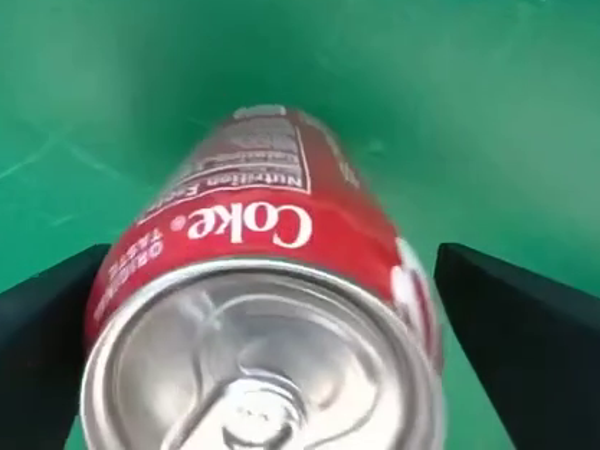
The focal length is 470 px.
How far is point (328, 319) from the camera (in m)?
0.071
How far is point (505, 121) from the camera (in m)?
0.176
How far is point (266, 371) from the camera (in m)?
0.074
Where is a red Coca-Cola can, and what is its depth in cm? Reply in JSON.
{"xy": [264, 334], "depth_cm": 7.3}
